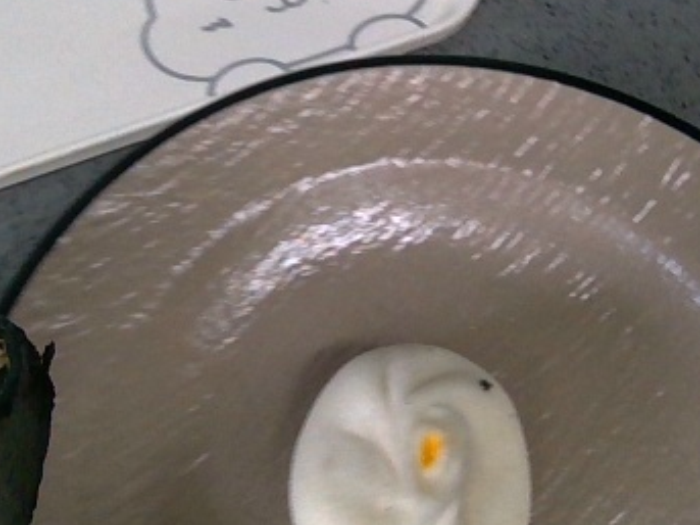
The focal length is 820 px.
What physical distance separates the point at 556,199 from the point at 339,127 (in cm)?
6.1

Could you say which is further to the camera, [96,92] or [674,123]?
[96,92]

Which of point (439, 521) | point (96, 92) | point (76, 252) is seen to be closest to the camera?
point (439, 521)

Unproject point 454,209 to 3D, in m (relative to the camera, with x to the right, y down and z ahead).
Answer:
(0.028, -0.015, 0.222)

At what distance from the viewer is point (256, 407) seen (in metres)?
0.202

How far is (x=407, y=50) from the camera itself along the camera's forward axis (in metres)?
0.291

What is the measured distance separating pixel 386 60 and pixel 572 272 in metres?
0.075

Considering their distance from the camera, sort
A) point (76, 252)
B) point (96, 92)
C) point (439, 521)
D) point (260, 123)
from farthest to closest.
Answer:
point (96, 92)
point (260, 123)
point (76, 252)
point (439, 521)

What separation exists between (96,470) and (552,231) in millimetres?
129

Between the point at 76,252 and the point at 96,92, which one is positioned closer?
the point at 76,252

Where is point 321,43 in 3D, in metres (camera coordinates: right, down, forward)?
(-0.010, -0.079, 0.289)

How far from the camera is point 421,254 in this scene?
0.221 m

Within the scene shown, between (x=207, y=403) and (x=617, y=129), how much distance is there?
12.7 centimetres

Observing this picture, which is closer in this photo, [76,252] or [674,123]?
[76,252]

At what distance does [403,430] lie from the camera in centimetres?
17.2

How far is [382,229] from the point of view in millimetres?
220

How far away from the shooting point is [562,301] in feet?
0.713

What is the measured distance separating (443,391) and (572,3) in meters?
0.191

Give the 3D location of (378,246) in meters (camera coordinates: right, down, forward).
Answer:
(0.007, -0.005, 0.220)

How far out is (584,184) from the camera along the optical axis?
21.8cm

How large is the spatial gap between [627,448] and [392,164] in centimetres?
9.2

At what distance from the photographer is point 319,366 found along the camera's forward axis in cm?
20.8

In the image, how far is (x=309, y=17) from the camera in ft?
0.973
